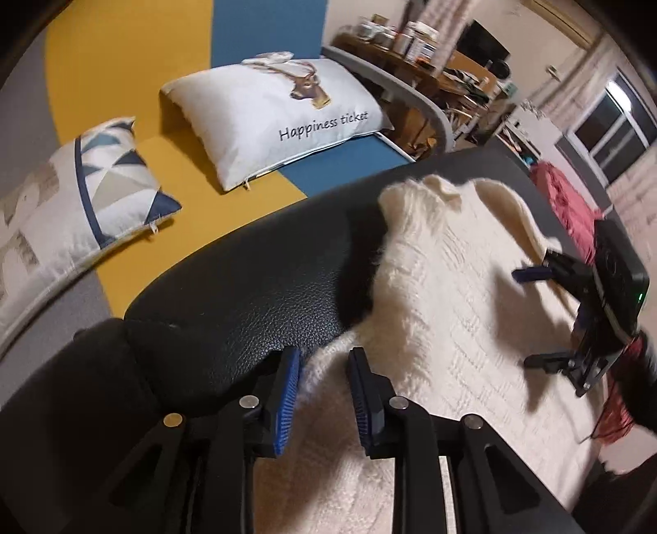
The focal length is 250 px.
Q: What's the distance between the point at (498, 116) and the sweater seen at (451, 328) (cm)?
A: roughly 297.0 centimeters
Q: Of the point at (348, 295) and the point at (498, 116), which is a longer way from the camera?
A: The point at (498, 116) is further.
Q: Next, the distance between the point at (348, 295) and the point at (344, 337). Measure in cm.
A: The distance is about 3.0 centimeters.
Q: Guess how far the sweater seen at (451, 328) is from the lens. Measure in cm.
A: Roughly 14.1 centimeters.
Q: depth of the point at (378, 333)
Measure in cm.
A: Its depth is about 12.6 centimeters.
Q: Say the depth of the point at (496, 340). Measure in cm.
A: 16.1 centimeters.
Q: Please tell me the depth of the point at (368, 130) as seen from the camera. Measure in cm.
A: The depth is 56.1 centimeters.
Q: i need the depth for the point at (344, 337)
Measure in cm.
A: It's roughly 13.1 centimeters from the lens.
